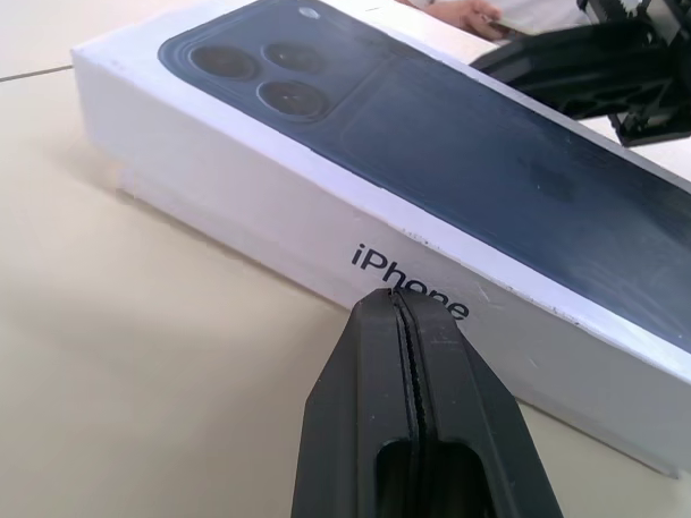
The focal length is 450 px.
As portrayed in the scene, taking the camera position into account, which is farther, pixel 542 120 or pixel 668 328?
pixel 542 120

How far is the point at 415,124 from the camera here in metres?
0.12

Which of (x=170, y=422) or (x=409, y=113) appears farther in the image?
(x=409, y=113)

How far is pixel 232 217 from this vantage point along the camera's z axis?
0.10 meters

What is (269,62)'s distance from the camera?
0.388 ft

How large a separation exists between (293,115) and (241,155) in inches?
0.76

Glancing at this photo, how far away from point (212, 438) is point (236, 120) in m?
0.07

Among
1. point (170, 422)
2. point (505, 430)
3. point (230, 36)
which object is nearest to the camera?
point (505, 430)

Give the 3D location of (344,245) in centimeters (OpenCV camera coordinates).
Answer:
(0.0, -0.3, 9.4)

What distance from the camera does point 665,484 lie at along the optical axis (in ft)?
0.36

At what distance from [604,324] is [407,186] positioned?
0.05 meters

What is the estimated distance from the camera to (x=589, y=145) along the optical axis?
149 mm

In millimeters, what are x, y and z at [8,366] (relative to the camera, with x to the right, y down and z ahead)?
(-64, 21, 85)

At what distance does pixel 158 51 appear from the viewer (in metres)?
0.10

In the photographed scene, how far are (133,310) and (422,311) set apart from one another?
64 mm

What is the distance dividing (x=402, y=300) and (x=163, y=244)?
0.213 ft

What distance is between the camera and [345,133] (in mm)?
107

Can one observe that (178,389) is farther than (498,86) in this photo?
No

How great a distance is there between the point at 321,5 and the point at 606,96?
0.10 meters

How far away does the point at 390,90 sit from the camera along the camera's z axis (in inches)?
5.04

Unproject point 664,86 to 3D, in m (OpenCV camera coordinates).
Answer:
(0.108, -0.059, 0.148)

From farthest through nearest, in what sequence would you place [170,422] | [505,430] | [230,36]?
1. [230,36]
2. [170,422]
3. [505,430]

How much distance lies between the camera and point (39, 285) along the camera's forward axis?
97 mm
